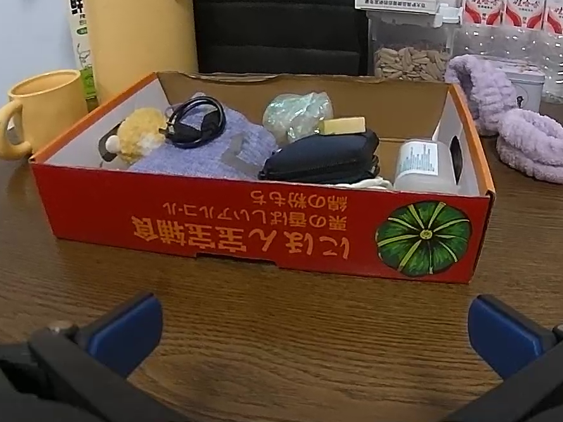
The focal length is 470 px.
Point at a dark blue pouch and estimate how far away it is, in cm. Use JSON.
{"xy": [326, 161], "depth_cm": 29.5}
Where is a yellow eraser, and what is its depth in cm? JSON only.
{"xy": [345, 127], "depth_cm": 34.0}
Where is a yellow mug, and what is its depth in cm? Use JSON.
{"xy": [41, 110], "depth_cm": 45.8}
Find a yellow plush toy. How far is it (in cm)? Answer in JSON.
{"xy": [139, 132], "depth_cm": 37.6}
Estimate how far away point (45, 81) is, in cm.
51.5
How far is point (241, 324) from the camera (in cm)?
27.3
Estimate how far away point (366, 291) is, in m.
0.299
